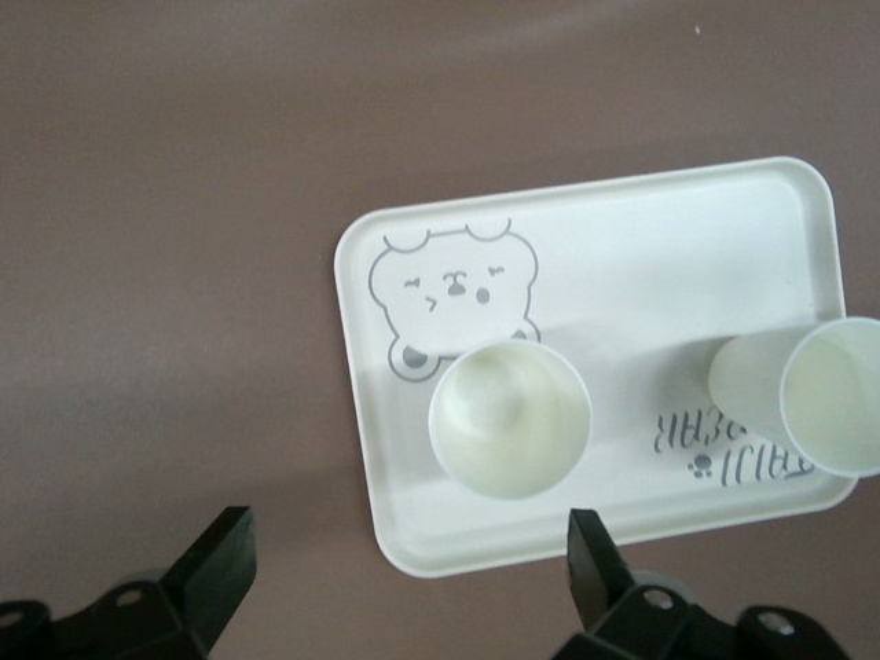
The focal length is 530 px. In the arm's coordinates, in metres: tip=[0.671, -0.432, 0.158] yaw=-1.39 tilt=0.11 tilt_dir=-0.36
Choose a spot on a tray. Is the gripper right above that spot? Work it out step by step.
Tray: at (634, 274)
Spot straight below the gripper: (413, 439)
Error right in the picture ≈ 0.139 m
Error up in the picture ≈ 0.099 m
Picture right, in the arm's axes = (cos(yaw), sin(yaw)) = (cos(-1.39), sin(-1.39)) = (0.180, -0.984)
Picture up, in the arm's axes = (-sin(yaw), cos(yaw)) = (0.984, 0.180)
Move = error right × picture right + error up × picture up = 0.139 × (0.180, -0.984) + 0.099 × (0.984, 0.180) = (0.122, -0.119) m
New position = tip + move = (0.671, -0.432) + (0.122, -0.119) = (0.793, -0.551) m
Distance to move = √(0.122² + (-0.119)²) = 0.170 m
Lined up (within 0.02 m)? 0.170 ≥ 0.02, so no
